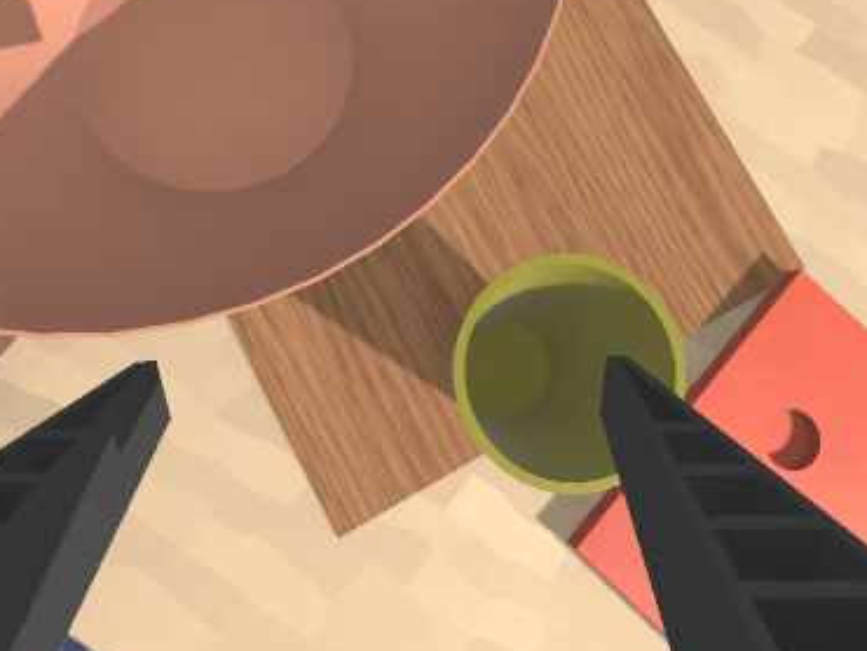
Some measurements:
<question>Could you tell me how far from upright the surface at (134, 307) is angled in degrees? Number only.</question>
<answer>22</answer>
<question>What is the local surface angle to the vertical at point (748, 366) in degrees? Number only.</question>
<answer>90</answer>
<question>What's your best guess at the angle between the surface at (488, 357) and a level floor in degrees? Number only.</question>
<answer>0</answer>
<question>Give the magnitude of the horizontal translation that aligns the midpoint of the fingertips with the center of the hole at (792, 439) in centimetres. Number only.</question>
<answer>18</answer>
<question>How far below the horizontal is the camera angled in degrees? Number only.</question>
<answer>84</answer>
